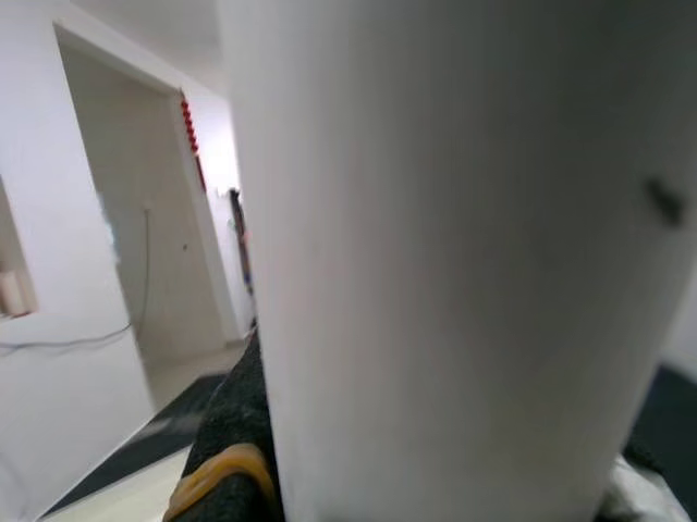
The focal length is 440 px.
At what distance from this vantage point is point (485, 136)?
0.044 m

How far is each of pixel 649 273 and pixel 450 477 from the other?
0.118 feet

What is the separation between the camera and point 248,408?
70 mm

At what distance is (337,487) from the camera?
63mm

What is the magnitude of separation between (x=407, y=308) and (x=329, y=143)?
0.81 inches

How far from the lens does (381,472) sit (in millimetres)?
61

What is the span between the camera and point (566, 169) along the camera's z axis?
0.145ft

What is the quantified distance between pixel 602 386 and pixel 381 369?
2.8 centimetres

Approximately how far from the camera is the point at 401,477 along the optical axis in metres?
0.060

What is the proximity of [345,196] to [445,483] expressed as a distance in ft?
0.137

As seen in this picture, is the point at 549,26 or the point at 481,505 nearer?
the point at 549,26

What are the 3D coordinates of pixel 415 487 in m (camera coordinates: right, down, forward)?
(0.009, 0.032, 0.061)

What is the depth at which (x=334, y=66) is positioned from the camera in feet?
0.145

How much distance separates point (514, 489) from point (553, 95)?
52 millimetres

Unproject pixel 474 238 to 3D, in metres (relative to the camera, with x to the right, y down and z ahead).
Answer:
(0.013, -0.002, 0.047)

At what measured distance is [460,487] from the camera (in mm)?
60

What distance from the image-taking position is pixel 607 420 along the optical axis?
58 mm

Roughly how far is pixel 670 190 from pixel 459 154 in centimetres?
2.3

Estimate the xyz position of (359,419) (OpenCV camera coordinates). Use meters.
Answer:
(0.001, 0.021, 0.057)
